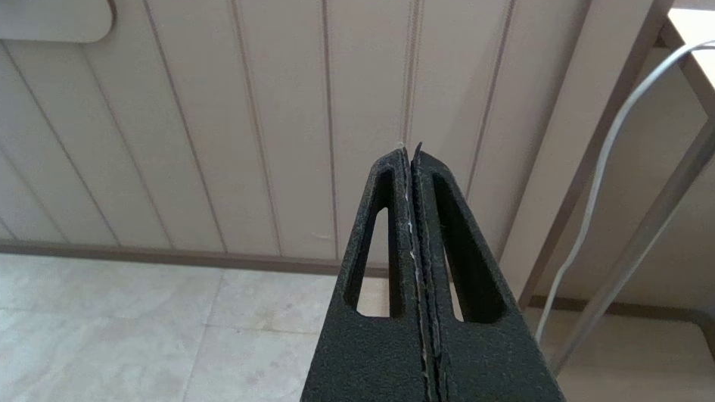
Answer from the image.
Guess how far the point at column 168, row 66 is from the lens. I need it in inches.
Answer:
The point at column 168, row 66 sits about 28 inches away.
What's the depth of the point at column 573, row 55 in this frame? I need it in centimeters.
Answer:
It's roughly 62 centimeters from the lens.
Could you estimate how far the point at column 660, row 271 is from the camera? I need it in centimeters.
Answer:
It's 89 centimeters away.
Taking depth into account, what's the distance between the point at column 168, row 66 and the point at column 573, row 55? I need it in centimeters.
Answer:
It's about 55 centimeters.
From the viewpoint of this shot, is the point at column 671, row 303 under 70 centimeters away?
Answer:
No
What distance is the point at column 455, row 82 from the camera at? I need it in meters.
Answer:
About 0.69 meters.
